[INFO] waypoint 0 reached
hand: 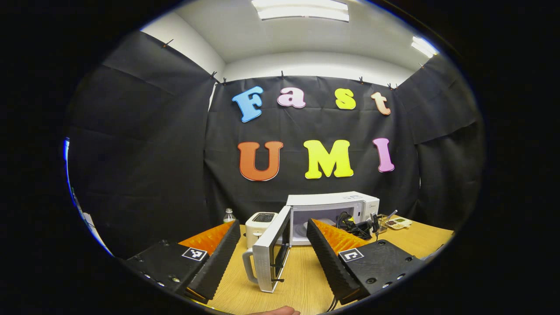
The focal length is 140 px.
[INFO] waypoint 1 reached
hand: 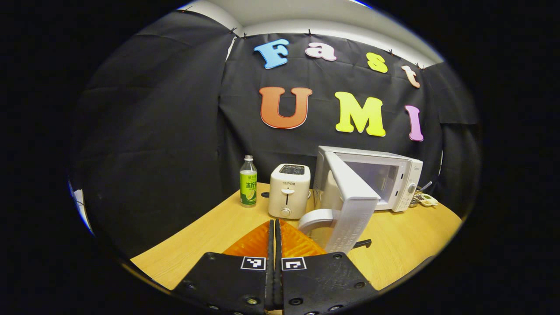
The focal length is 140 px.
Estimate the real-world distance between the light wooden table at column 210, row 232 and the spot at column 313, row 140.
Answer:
Somewhere around 69.5 cm.
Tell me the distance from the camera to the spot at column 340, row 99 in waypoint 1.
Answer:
71.0 cm.
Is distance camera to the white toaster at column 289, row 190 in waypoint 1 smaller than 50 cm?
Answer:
Yes
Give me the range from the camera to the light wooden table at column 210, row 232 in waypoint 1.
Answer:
30.0 cm from the camera.
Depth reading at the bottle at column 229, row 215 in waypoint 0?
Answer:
The bottle at column 229, row 215 in waypoint 0 sits about 53.5 cm away.
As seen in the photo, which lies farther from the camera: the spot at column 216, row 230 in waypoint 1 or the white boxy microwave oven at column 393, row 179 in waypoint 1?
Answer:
Probably the white boxy microwave oven at column 393, row 179 in waypoint 1.
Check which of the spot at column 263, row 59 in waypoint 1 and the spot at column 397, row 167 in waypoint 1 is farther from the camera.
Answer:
The spot at column 263, row 59 in waypoint 1, it's more distant.
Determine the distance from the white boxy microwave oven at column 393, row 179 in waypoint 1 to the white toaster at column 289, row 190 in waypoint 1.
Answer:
I'd say 39.9 cm.
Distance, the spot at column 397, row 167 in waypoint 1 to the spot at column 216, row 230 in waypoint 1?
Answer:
About 63.1 cm.
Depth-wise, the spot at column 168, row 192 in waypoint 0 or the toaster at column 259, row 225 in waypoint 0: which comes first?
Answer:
The toaster at column 259, row 225 in waypoint 0 sits closer.
